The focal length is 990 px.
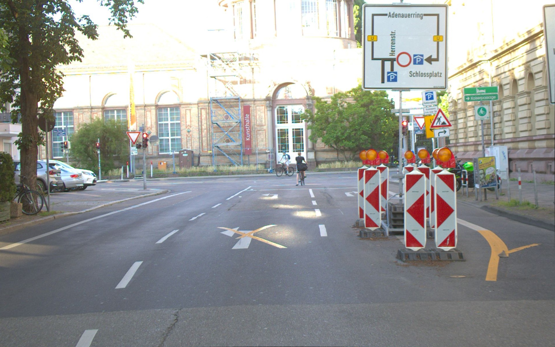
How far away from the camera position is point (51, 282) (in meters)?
12.6

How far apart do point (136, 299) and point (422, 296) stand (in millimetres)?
3045

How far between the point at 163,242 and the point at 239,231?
202cm

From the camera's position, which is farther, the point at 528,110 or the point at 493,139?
the point at 493,139

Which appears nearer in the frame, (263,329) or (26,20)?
(263,329)

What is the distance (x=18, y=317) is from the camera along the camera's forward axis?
9.80m

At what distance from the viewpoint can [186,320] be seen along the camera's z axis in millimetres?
9046

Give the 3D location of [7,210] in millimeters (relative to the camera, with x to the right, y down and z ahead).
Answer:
(-6621, 986, 24455)

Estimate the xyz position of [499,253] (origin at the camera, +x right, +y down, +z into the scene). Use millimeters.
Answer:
(3288, 1218, 14519)

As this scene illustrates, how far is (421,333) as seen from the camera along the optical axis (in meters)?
8.28

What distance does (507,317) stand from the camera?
9060 mm

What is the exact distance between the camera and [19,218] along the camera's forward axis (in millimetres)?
25857

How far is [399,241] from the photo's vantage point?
16.6m

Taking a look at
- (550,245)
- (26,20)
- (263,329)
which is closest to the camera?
(263,329)

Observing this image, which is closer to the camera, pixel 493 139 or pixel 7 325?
pixel 7 325

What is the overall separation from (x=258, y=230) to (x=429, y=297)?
9412 mm

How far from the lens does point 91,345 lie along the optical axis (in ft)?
26.3

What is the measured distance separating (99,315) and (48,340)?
4.24 ft

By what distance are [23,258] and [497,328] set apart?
10043 mm

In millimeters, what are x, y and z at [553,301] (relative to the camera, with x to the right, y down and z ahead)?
(2828, 1330, 10085)

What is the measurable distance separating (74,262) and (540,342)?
8.81m

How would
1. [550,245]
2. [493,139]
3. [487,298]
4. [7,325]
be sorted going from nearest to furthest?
1. [7,325]
2. [487,298]
3. [550,245]
4. [493,139]

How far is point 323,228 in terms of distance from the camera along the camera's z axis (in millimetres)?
19606
